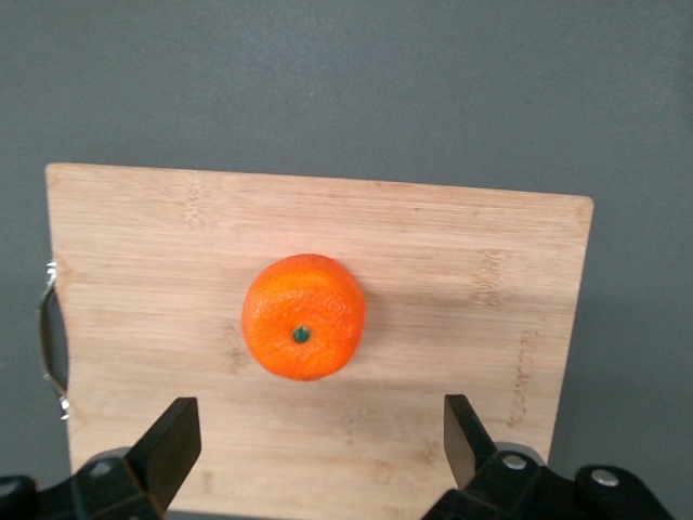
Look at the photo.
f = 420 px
how far is the board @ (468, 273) in front of gripper along the direction its pointing
Roughly 10 cm.
how much to move the arm left or right and up or down so it lines up with the orange
Left: 1 cm and up: 4 cm.
How much should the hand move in the plane at right angles to the fingers to point right at the board?
Right: 8 cm and up: 5 cm.
Tell me how much farther the gripper must advance to line up with the orange.
Roughly 5 cm.
